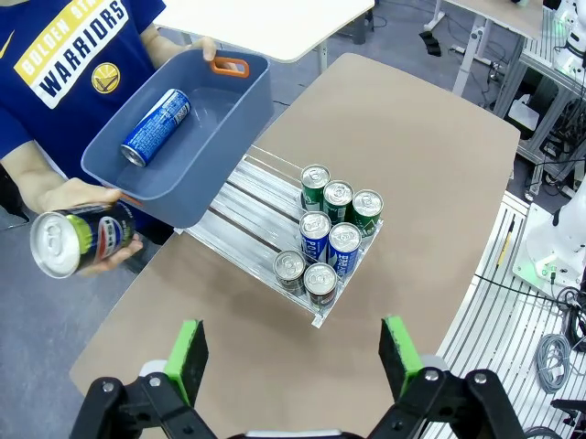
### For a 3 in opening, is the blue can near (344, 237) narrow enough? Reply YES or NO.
YES

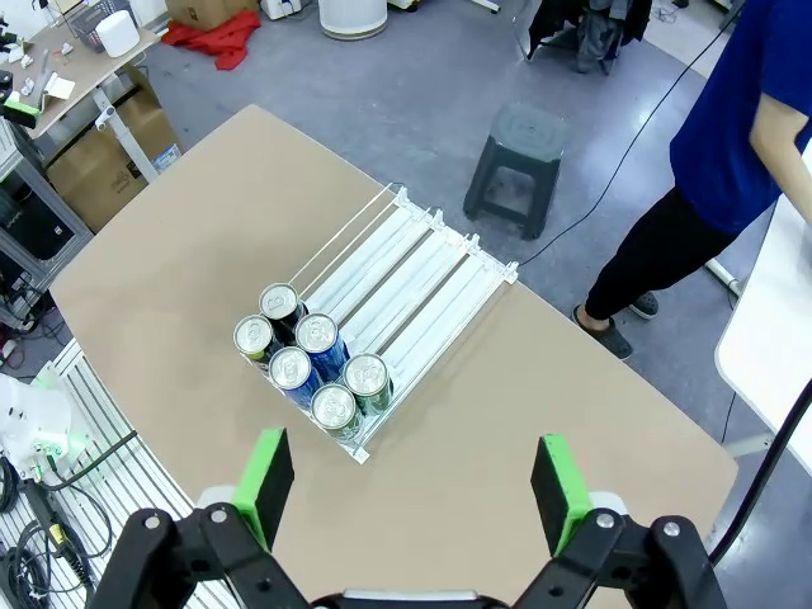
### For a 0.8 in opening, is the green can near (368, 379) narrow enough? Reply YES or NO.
NO

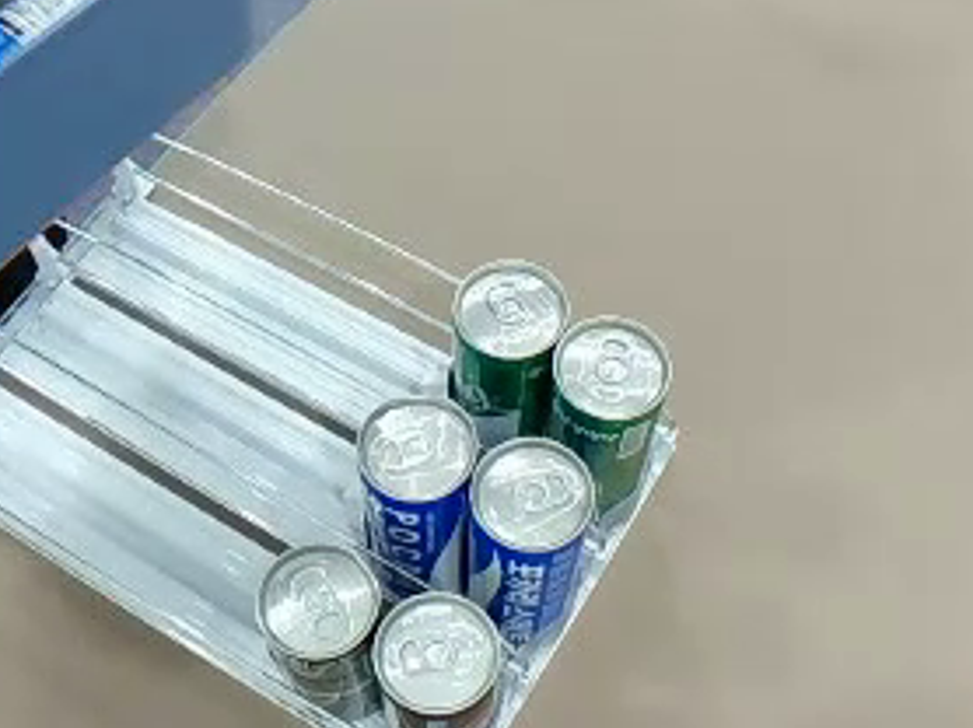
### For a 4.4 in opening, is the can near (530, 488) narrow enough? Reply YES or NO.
YES

